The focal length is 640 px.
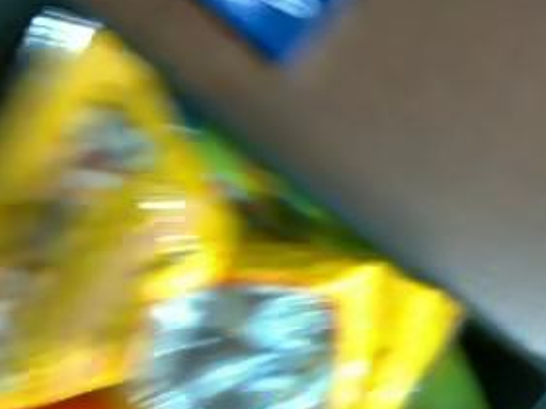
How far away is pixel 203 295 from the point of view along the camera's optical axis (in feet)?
0.56

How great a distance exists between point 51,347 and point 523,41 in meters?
0.20

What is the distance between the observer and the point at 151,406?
0.18m

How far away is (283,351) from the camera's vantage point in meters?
0.17

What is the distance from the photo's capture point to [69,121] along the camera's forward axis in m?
0.17

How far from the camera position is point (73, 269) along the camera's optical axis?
0.563 feet

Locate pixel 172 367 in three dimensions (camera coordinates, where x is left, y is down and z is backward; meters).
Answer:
(0.028, 0.045, -0.171)

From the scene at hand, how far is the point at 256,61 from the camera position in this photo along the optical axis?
0.799ft

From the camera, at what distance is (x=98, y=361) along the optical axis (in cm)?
17.6

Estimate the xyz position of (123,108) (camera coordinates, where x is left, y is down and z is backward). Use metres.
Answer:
(0.042, -0.027, -0.178)

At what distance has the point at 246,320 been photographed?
17.1cm

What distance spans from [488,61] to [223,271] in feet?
0.47

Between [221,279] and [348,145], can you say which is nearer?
[221,279]

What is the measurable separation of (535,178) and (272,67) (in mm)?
112

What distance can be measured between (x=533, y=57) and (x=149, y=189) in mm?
163

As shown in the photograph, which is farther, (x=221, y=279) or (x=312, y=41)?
(x=312, y=41)

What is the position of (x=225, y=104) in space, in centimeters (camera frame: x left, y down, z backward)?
(1.8, -3.8, -24.3)

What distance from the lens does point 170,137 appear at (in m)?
0.18

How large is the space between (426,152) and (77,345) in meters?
0.15

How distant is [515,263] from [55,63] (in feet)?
0.61
